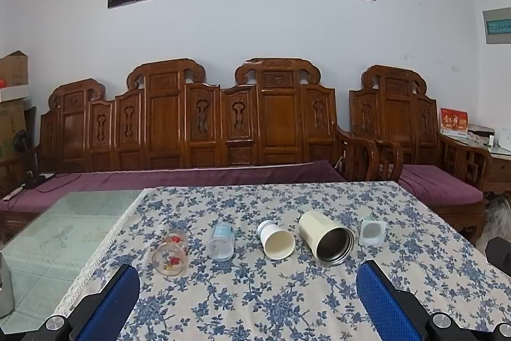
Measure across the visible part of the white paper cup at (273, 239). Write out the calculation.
Actual size ≈ 6.7 cm
Edge pixels: (262, 244), (291, 233)
Size in the image = √((291 − 262)² + (244 − 233)²) = 31 px
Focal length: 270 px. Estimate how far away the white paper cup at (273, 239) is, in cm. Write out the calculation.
Distance = focal length × actual size / size in the image = 270 × 6.7 / 31 = 58.4 cm
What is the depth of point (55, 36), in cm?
142.0
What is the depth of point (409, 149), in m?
1.581
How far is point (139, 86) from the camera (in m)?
1.559
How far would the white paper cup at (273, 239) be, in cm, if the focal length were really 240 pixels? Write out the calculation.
Distance = focal length × actual size / size in the image = 240 × 6.7 / 31 = 51.9 cm
